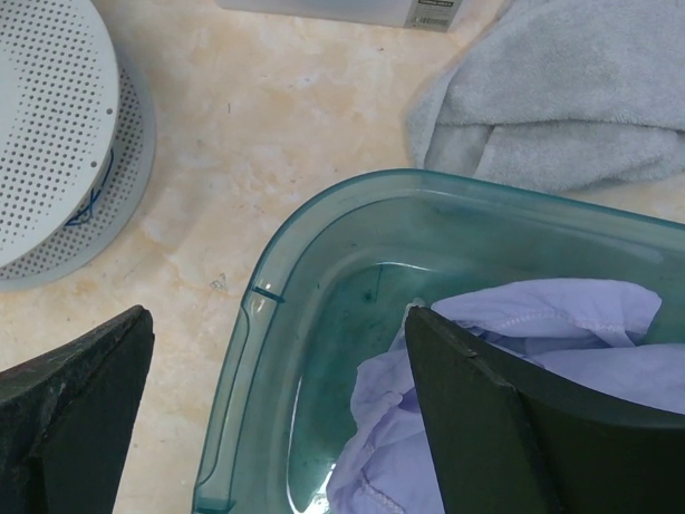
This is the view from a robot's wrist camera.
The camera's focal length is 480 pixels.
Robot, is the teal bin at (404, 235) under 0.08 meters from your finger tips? No
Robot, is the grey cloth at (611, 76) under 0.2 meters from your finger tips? No
